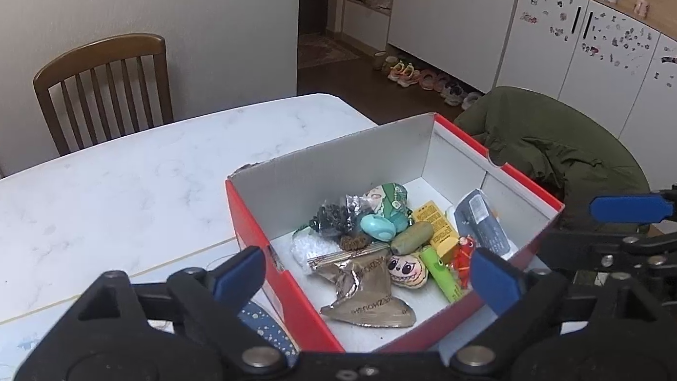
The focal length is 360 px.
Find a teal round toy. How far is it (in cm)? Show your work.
Location: (378, 227)
Edge pixels: (363, 218), (393, 237)
Apparent size = √((393 - 363)² + (237 - 218)²) = 36 px
Real size ≈ 3.8 cm
Distance = focal length × real size / apparent size = 360 × 3.8 / 36 = 38.0 cm
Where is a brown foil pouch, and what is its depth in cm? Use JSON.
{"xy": [368, 305], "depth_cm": 32.1}
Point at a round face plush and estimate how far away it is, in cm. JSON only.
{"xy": [407, 271], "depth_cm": 35.9}
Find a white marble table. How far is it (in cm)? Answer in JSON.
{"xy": [134, 185], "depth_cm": 44.3}
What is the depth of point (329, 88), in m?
2.414
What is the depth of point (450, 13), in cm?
216.0
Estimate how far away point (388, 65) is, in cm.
258.7
